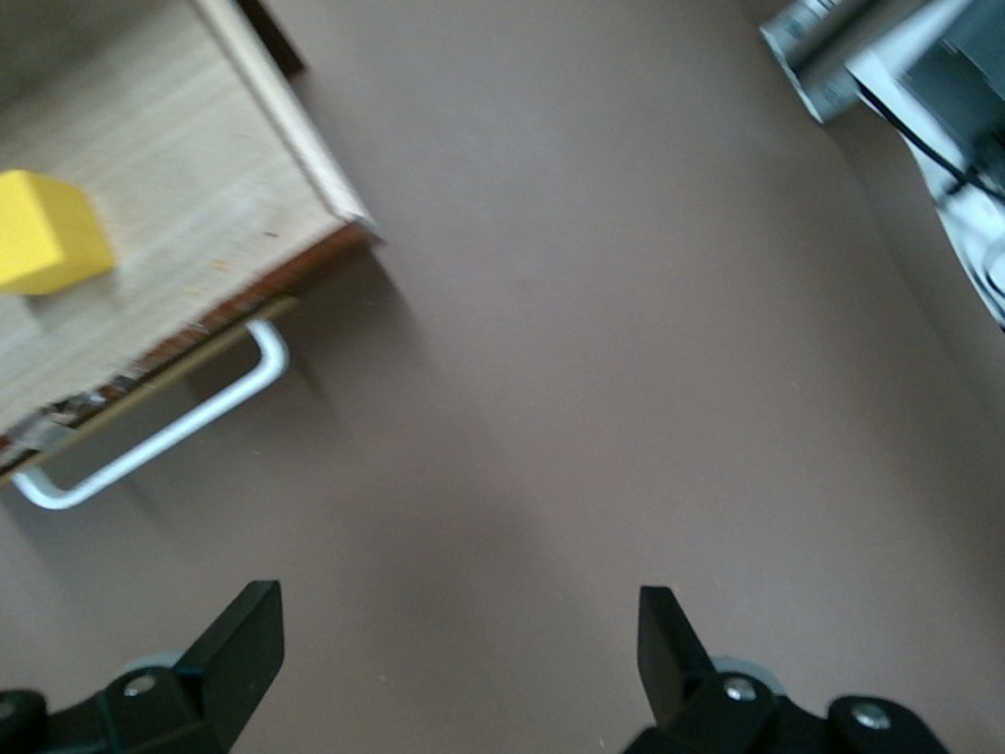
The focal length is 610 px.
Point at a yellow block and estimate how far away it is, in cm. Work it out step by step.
Position in the image: (54, 247)
Edge pixels: (57, 179), (57, 289)
Size in the image = 289 - 179 = 110 px
Actual size: about 6.0 cm
Depth = focal length * actual size / size in the image = 610 * 6.0 / 110 = 33.3 cm
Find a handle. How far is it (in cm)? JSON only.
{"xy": [33, 483], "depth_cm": 34.1}
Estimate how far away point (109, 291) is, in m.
0.357
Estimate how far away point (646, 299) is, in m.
0.478
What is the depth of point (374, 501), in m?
0.484
